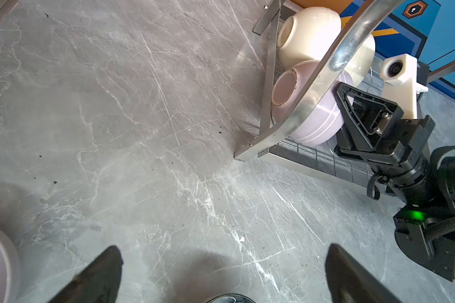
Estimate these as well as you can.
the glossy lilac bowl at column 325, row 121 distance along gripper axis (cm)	19.5
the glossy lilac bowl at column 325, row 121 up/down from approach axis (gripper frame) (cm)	down by 3.1
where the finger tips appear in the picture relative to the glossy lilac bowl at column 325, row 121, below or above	below
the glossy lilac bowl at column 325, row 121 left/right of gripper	right
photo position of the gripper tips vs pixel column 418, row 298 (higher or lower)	higher
